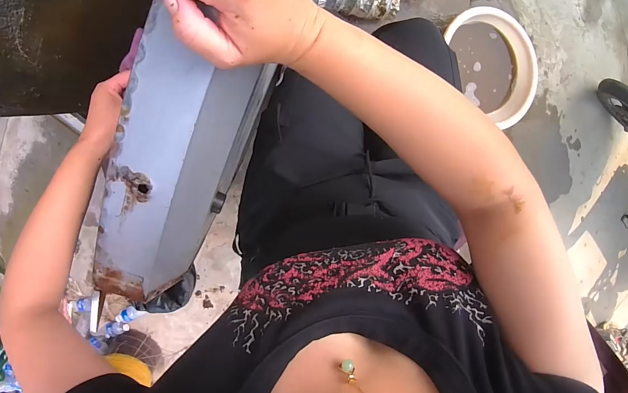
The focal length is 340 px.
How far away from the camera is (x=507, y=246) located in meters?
0.23

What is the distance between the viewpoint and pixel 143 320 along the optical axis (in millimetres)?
1335

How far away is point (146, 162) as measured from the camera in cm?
22.3

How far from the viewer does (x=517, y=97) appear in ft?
3.11

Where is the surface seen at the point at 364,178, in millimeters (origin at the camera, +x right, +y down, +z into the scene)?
(69, -25, 470)

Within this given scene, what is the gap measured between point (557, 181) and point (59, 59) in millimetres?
1554

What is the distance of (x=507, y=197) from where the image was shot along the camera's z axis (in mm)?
231

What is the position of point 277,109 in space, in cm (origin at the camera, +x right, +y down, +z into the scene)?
(-5.2, -12.6, 48.6)

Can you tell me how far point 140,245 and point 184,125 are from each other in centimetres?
11.0

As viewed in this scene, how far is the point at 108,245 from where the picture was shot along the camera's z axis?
247mm

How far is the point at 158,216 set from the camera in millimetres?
243

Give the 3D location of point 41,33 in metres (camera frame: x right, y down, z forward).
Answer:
(-0.362, -0.228, 0.317)

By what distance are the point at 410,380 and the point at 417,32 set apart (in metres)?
0.52

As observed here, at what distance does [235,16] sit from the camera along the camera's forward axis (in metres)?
0.16

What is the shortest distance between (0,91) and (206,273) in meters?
1.00

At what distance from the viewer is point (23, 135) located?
0.76 metres

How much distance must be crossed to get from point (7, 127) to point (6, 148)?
0.248ft
